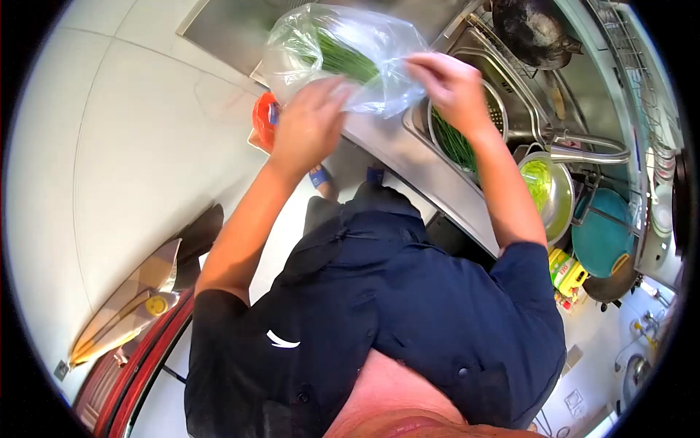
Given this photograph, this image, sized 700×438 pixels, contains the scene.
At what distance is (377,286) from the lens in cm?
23.9

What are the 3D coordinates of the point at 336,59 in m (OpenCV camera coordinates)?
(-0.029, -0.350, 0.455)

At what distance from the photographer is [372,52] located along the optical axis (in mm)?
439

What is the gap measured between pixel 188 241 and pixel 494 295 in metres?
0.948

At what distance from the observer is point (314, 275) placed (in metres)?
0.277

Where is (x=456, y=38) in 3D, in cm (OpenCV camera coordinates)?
(29.9, -46.0, 43.7)

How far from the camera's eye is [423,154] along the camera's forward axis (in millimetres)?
529

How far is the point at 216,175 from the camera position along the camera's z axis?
682 millimetres

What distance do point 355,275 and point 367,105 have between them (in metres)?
0.316

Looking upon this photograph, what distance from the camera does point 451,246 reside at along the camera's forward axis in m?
1.362

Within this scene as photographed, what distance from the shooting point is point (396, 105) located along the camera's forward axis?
15.37 inches

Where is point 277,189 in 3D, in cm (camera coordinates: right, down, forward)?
(-10.2, -2.4, 31.4)

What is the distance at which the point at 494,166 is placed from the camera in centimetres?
26.7

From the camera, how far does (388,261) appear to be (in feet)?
0.900
